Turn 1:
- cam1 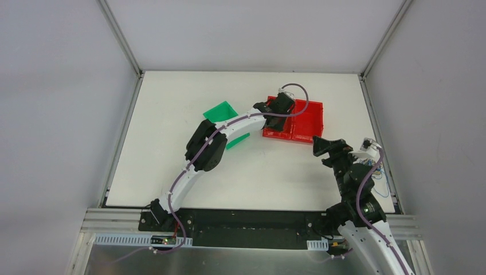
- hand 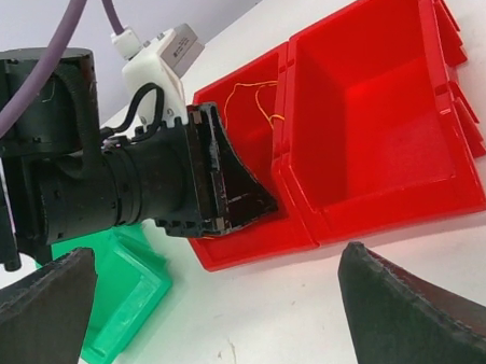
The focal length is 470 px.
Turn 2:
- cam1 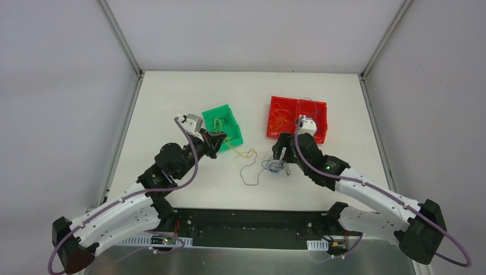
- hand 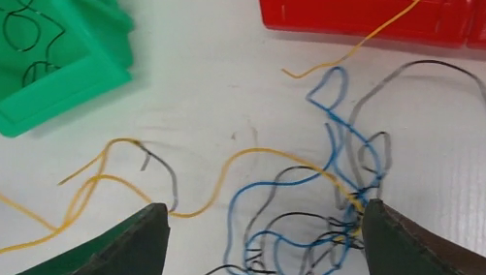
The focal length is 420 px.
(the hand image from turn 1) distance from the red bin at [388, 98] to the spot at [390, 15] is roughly 6.8cm
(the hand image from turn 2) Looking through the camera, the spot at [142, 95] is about 33.3cm away.
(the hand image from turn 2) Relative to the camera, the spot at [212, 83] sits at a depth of 31.2cm.
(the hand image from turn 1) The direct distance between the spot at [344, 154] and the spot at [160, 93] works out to 16.5cm.
